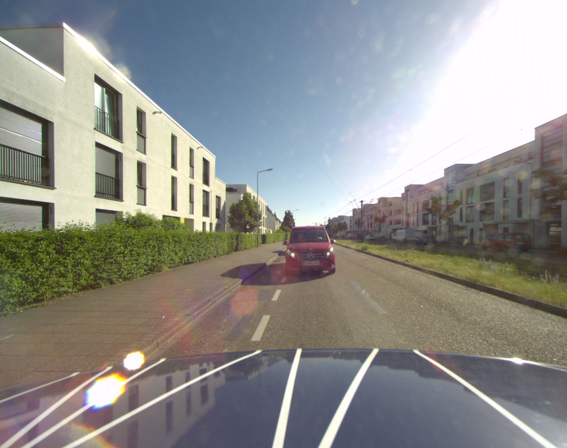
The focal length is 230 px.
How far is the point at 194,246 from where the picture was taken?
435 inches

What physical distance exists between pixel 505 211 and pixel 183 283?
36910mm

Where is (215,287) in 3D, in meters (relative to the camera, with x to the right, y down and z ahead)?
(-1.99, 1.91, 6.85)

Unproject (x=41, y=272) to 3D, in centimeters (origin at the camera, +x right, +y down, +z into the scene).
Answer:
(-488, 101, 497)

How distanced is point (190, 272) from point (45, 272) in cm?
454

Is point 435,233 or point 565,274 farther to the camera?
point 435,233

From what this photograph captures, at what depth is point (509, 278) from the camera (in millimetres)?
6518

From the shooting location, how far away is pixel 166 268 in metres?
8.91

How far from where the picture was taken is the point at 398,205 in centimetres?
6224

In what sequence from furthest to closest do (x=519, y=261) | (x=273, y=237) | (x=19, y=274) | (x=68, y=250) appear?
(x=273, y=237) > (x=519, y=261) > (x=68, y=250) > (x=19, y=274)

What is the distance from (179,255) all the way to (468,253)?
18687 millimetres

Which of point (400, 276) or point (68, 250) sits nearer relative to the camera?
point (68, 250)

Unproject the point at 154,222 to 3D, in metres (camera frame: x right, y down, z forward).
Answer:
(-5.30, -0.01, 9.86)

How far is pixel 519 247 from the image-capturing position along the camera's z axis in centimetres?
1758

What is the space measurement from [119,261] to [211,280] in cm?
257

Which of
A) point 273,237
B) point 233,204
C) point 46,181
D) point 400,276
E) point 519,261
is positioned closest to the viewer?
point 400,276

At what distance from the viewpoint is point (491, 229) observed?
2583 centimetres

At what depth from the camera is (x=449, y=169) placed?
37.6 metres

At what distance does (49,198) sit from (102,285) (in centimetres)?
462

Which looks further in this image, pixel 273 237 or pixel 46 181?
pixel 273 237

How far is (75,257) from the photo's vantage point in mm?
5546

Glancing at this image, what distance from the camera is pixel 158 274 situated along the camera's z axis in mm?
8600

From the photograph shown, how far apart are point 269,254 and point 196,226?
6.76 meters
